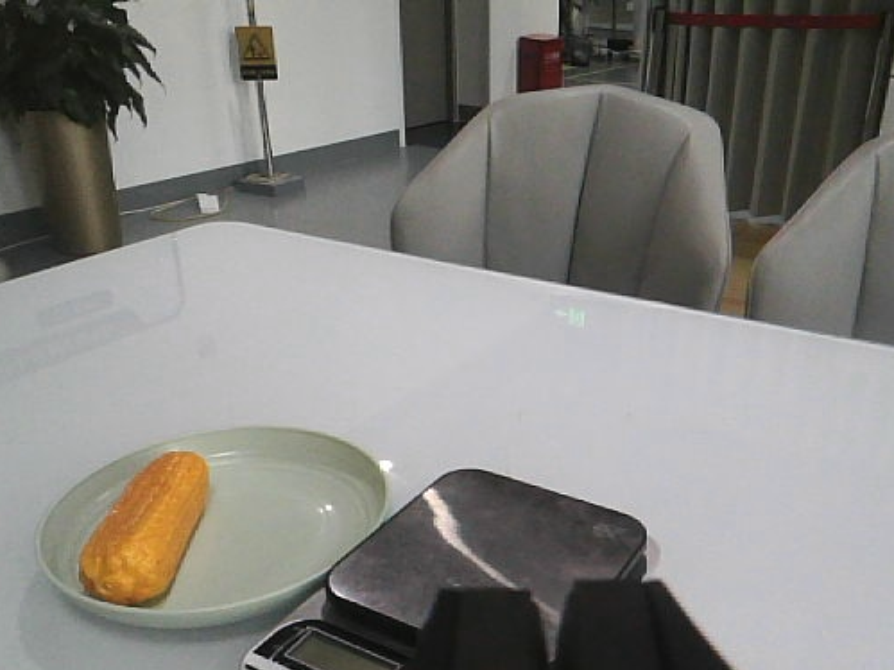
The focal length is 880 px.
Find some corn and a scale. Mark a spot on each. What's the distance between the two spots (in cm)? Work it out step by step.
Corn: pixel (135, 550), depth ≈ 46.6 cm
Scale: pixel (482, 529), depth ≈ 49.5 cm
Gap across the image ≈ 18.1 cm
Depth gap = 49.5 - 46.6 = 2.9 cm
Distance = sqrt(gap across the image^2 + depth gap^2) = sqrt(18.1^2 + 2.9^2) = 18.3 cm
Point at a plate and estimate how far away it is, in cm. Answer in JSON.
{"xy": [298, 497], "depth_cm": 57.6}
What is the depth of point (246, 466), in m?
0.602
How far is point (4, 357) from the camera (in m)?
0.783
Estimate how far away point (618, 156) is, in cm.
121.2
